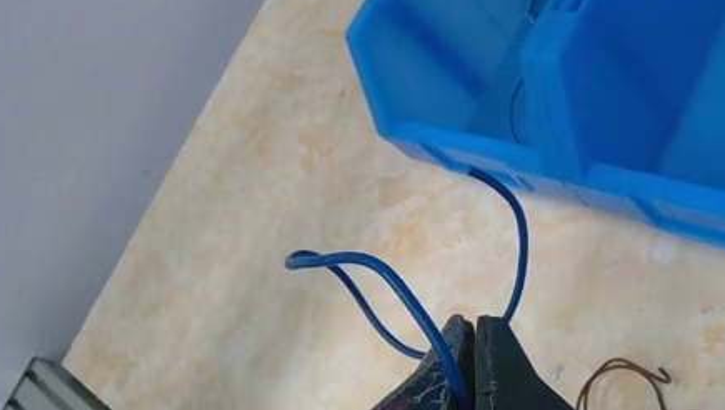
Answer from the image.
> If I'm looking through this camera, how far away is pixel (x=385, y=187)? Round it. Don't use digits.
fifty-three centimetres
> What's the camera's distance to pixel (x=625, y=30)? Round it. Don't use digits.
thirty-four centimetres
> how far pixel (x=642, y=57) from pixel (x=399, y=362)
Round it. Don't use digits.
twenty-three centimetres
> Which of pixel (x=565, y=12) or pixel (x=150, y=285) is the shorter distance from the camera?
pixel (x=565, y=12)
